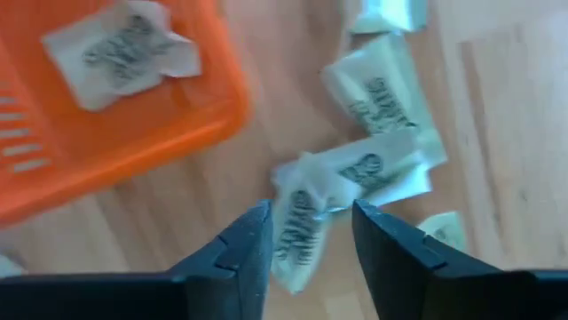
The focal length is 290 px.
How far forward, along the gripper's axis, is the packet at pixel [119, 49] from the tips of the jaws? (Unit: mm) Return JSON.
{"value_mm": 27}
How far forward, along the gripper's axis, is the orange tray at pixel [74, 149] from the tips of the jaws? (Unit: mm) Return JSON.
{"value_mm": 27}
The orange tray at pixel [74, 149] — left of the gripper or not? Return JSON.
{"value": true}
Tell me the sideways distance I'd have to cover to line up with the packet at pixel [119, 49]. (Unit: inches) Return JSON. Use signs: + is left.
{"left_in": 3.1}
